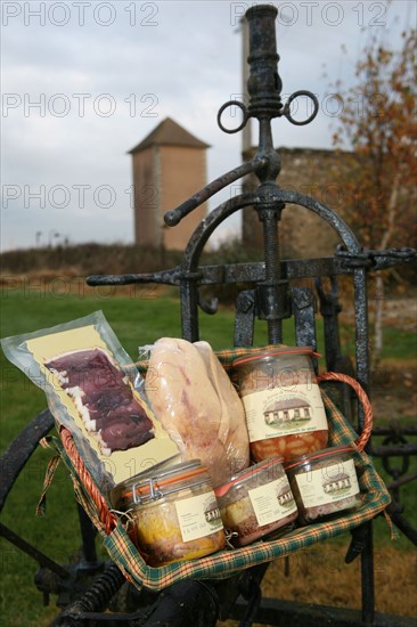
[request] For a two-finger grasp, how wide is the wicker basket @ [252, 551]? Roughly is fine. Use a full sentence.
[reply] In reality, the wicker basket @ [252, 551] is 0.3 m wide.
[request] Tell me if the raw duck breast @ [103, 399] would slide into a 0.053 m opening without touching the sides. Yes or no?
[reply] No
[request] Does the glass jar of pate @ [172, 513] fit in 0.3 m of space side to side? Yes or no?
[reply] Yes
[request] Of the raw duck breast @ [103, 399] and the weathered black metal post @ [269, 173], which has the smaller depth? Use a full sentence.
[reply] Of the raw duck breast @ [103, 399] and the weathered black metal post @ [269, 173], nearest the camera position is the raw duck breast.
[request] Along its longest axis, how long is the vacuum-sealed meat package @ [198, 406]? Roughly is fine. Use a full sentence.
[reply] At its longest, the vacuum-sealed meat package @ [198, 406] measures roughly 0.2 m.
